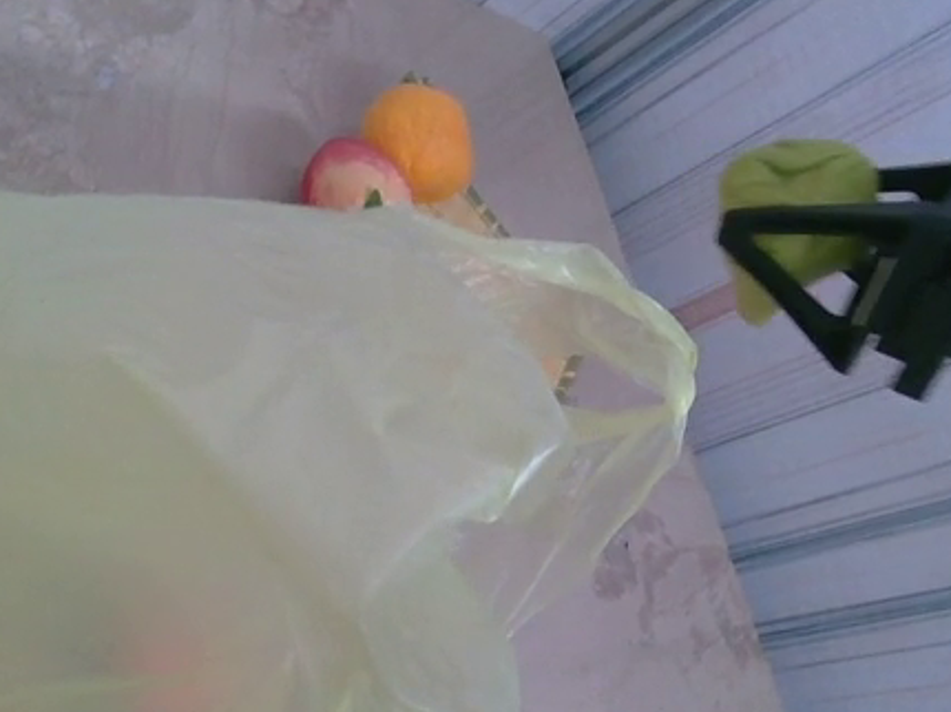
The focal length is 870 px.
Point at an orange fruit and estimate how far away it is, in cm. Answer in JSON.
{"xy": [414, 122], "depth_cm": 45.9}
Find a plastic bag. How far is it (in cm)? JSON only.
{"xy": [91, 476], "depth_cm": 29.2}
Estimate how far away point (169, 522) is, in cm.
30.5
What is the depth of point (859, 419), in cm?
70.3
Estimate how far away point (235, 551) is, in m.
0.317
